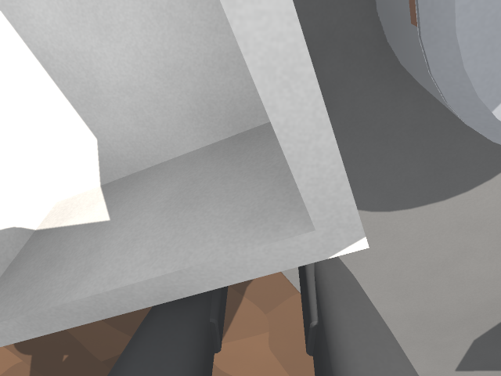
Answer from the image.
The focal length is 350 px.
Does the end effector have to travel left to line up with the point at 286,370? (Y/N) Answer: N
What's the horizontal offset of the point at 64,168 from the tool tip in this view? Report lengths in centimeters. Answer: It comes to 6.4 cm to the left.
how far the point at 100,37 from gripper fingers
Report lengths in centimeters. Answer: 6.9 cm from the fingertips.
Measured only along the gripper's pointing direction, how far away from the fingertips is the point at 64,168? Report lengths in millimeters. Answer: 20 mm along the approach axis.
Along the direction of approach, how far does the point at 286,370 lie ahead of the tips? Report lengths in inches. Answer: I'd say 1.0 in.
